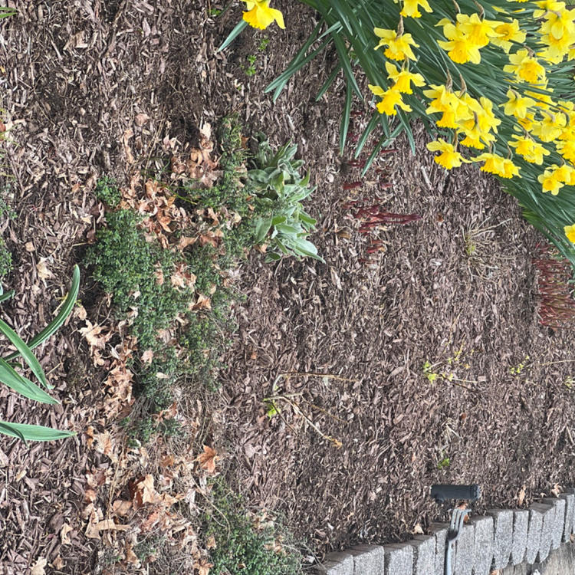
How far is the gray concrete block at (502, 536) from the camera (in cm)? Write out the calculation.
Edges: (502, 510), (501, 569)
Physical size ≈ 30.1 cm
Size in the image = √((502 − 501)² + (569 − 510)²) = 59 px
Focal length ≈ 740 px
Depth = focal length × physical size / size in the image = 740 × 30.1 / 59 = 377.5 cm
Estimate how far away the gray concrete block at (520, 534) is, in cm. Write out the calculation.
Edges: (522, 510), (517, 564)
Physical size ≈ 29.4 cm
Size in the image = √((522 − 517)² + (564 − 510)²) = 54 px
Depth = focal length × physical size / size in the image = 740 × 29.4 / 54 = 402.9 cm
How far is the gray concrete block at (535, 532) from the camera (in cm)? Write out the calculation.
Edges: (536, 510), (531, 564)
Physical size ≈ 30.6 cm
Size in the image = √((536 − 531)² + (564 − 510)²) = 54 px
Depth = focal length × physical size / size in the image = 740 × 30.6 / 54 = 419.3 cm
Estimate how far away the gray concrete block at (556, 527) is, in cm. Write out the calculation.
Edges: (560, 498), (555, 549)
Physical size ≈ 30.6 cm
Size in the image = √((560 − 555)² + (549 − 498)²) = 51 px
Depth = focal length × physical size / size in the image = 740 × 30.6 / 51 = 444.0 cm
